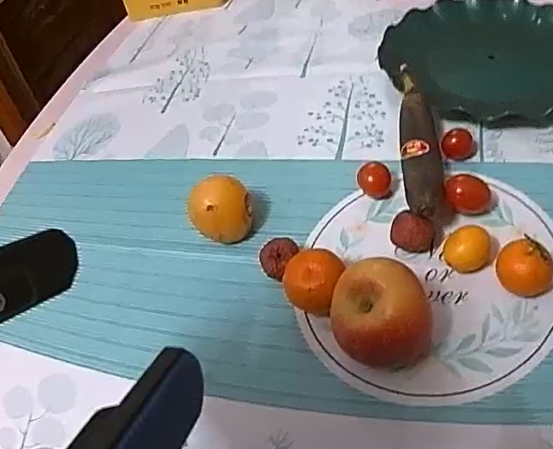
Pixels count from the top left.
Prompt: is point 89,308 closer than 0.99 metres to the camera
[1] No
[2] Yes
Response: 2

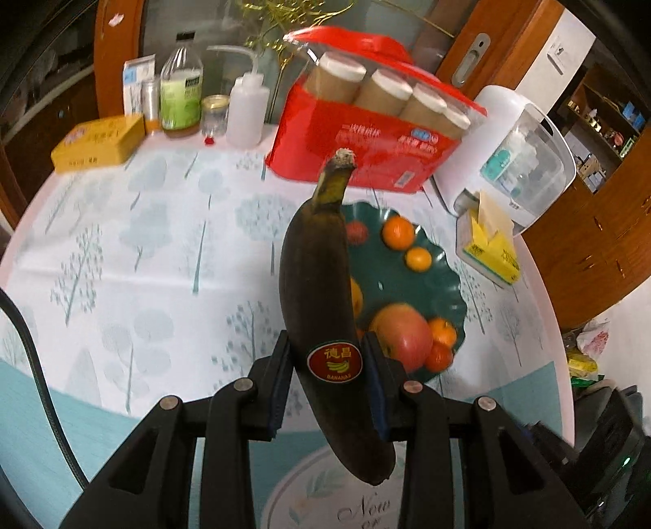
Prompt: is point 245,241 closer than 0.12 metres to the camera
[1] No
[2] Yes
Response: 1

